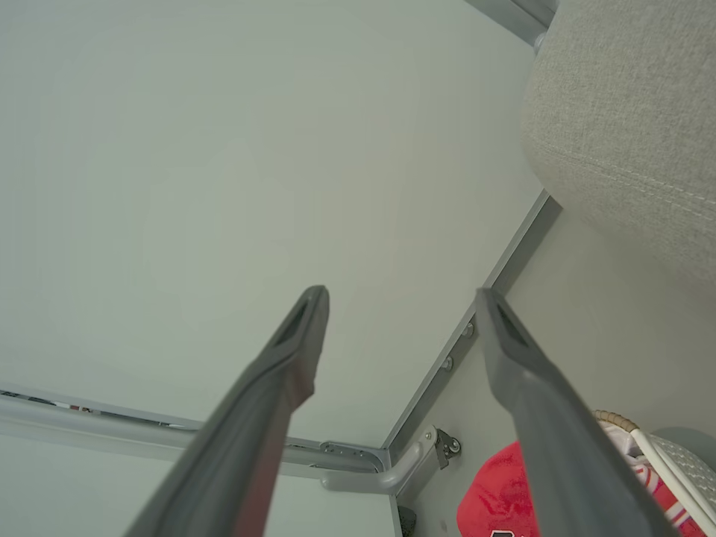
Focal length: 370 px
Which is the more faraway one, the point at (292, 166) or the jersey at (500, 491)?
A: the jersey at (500, 491)
B: the point at (292, 166)
Answer: B: the point at (292, 166)
Compute the norm of the vector from the jersey at (500, 491) to the point at (110, 195).
A: 28 inches
B: 80 inches
C: 47 inches
D: 136 inches
Answer: A: 28 inches
Measure how far the point at (292, 166) and the point at (2, 461) are from each other.
A: 27 inches
B: 14 inches
Answer: A: 27 inches
Depth reading at the point at (479, 144)?
A: 48 inches
B: 24 inches
C: 13 inches
Answer: B: 24 inches
When you look at this photo, can you tell me which of the two, the point at (397, 342) or the point at (298, 159), is positioned farther away from the camera that took it?
A: the point at (298, 159)
B: the point at (397, 342)
Answer: B: the point at (397, 342)
